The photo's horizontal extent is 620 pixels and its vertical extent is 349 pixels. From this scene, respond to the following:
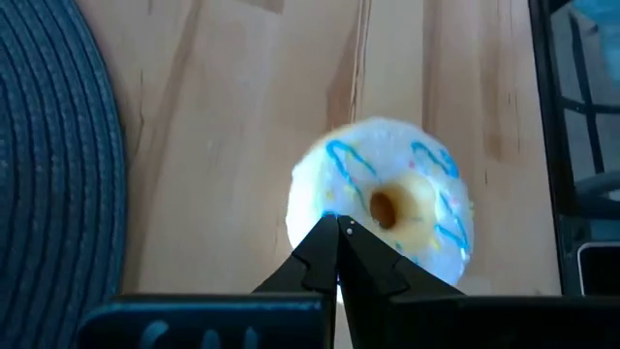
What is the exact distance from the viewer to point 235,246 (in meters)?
0.130

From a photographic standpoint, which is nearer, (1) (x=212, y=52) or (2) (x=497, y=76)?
(1) (x=212, y=52)

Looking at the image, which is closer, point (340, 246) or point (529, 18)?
point (340, 246)

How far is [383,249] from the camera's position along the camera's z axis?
0.079m

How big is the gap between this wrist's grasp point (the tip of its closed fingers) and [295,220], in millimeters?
20

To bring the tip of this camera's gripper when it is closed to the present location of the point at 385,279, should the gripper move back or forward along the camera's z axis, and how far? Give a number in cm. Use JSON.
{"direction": "back", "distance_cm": 4.5}

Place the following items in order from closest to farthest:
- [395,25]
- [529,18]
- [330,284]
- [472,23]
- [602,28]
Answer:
[330,284], [395,25], [472,23], [529,18], [602,28]

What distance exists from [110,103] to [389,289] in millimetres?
129

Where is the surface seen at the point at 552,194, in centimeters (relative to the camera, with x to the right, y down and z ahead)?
(15.2, 1.1, 19.7)

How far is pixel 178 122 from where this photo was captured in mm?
136

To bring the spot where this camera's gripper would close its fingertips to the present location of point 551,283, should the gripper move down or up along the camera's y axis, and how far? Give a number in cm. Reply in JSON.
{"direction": "down", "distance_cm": 4.2}

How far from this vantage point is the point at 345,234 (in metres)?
0.089

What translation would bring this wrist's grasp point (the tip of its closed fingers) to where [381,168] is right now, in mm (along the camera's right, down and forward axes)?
(18, -23, 19)

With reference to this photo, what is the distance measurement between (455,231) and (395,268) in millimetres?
74

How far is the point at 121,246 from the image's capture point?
11.6cm

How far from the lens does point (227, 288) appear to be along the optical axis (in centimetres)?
12.5

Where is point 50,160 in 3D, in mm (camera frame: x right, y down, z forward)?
(-98, -6, 117)

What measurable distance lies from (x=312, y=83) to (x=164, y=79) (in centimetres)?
7.0

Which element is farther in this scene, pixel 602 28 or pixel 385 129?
pixel 602 28

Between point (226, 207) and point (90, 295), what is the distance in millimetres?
56

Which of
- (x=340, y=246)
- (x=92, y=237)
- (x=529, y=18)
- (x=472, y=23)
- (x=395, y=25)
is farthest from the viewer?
(x=529, y=18)

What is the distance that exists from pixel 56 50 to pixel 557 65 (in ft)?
1.015

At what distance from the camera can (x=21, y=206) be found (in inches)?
4.30

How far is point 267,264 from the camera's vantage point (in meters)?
0.132

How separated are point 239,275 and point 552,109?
235mm

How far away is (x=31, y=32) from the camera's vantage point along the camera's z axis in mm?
125

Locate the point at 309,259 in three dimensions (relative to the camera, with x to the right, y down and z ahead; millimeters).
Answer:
(-1, 19, 72)
